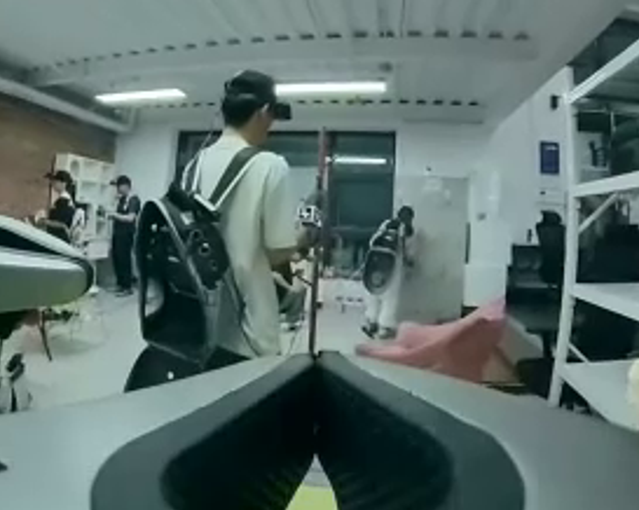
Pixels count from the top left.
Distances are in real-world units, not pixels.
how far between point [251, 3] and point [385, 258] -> They're about 2.57 meters apart.
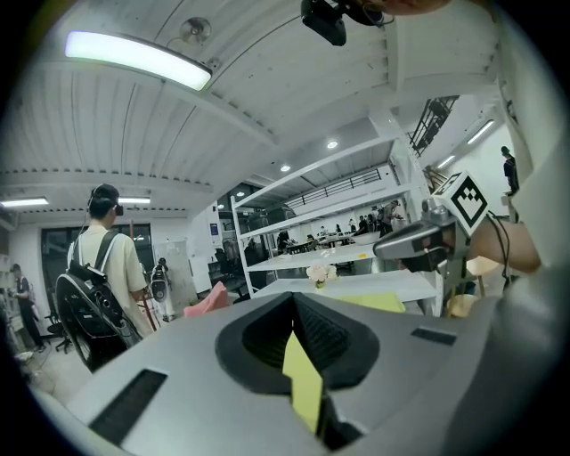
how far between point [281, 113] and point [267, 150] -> They're about 0.68 meters apart.
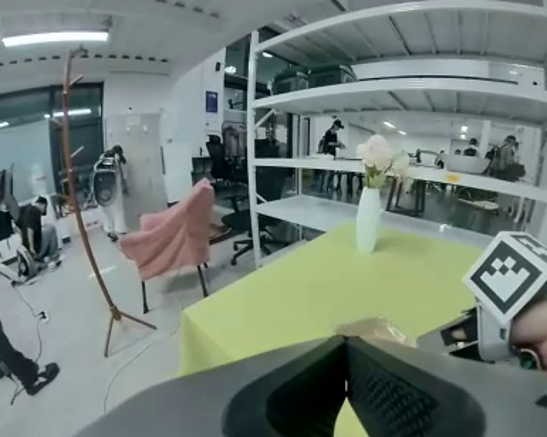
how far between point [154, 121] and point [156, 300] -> They're about 3.15 meters apart.
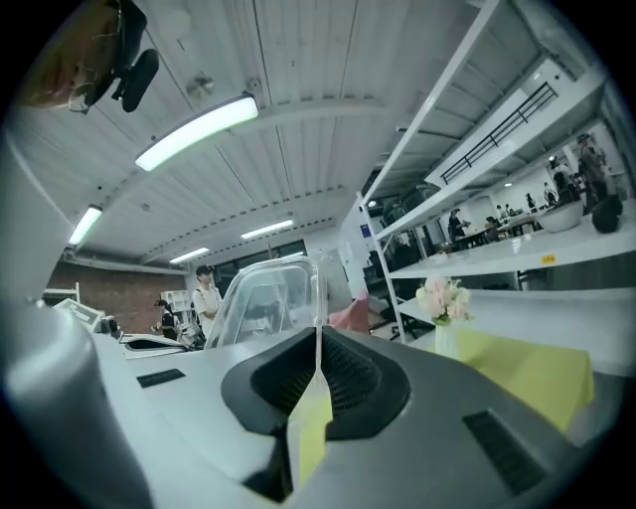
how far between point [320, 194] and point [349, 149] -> They're about 1.22 meters apart.
